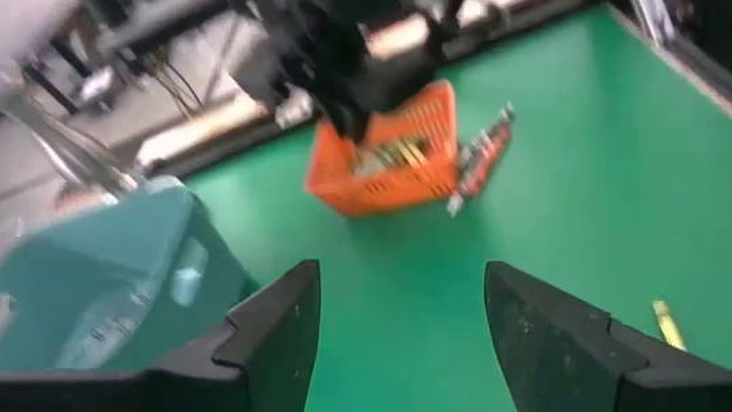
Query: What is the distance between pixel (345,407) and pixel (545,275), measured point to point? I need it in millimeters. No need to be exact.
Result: around 180 millimetres
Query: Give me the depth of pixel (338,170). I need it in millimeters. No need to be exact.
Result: around 492 millimetres
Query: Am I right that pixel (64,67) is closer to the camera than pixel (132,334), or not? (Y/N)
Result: N
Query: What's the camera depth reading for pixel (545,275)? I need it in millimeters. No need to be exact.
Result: around 335 millimetres
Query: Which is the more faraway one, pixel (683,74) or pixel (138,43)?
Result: pixel (138,43)
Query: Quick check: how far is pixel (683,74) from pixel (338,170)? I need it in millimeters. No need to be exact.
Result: around 344 millimetres
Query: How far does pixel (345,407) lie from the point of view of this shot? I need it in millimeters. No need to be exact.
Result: around 334 millimetres
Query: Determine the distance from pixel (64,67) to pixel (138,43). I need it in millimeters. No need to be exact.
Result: around 3799 millimetres
